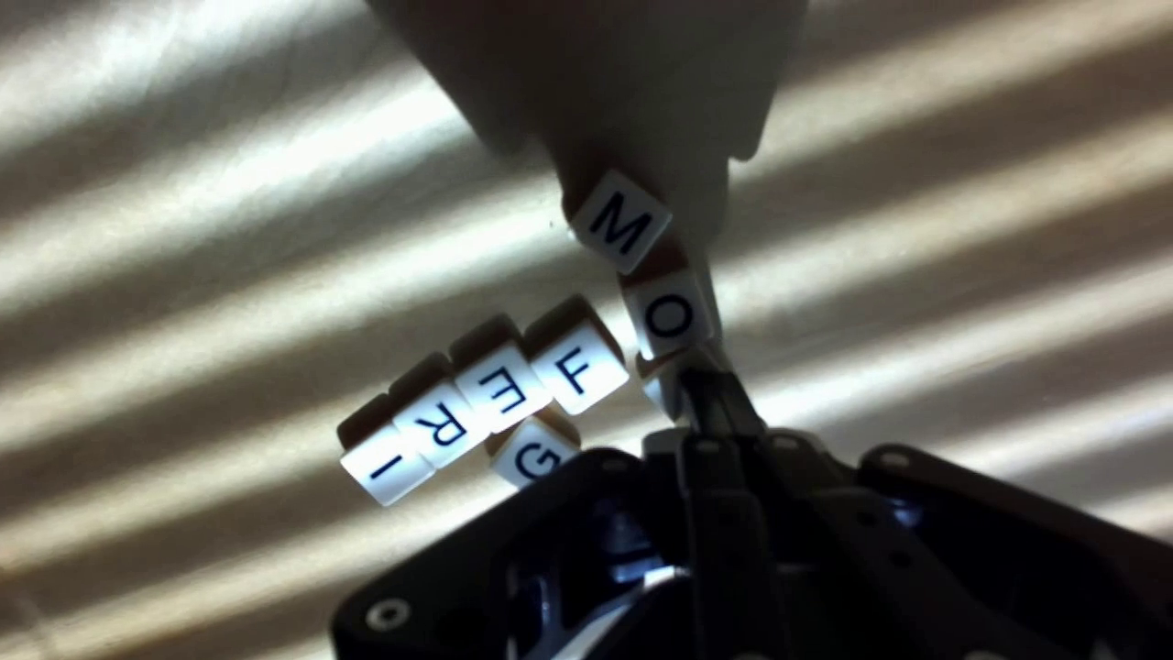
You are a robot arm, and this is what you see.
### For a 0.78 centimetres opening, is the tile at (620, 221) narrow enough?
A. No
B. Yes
A

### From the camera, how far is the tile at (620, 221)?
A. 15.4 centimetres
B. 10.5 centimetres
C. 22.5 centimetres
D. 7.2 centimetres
A

